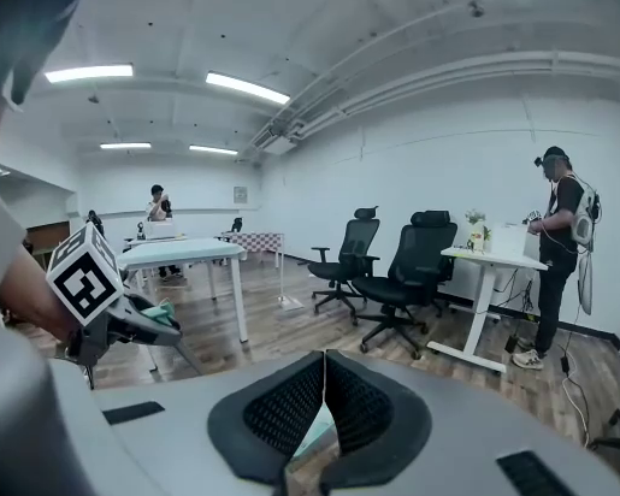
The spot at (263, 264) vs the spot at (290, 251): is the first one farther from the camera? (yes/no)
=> No.
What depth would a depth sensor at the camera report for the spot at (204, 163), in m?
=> 4.90
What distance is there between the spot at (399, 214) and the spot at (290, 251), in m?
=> 3.08
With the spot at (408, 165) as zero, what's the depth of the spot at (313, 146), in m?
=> 1.64
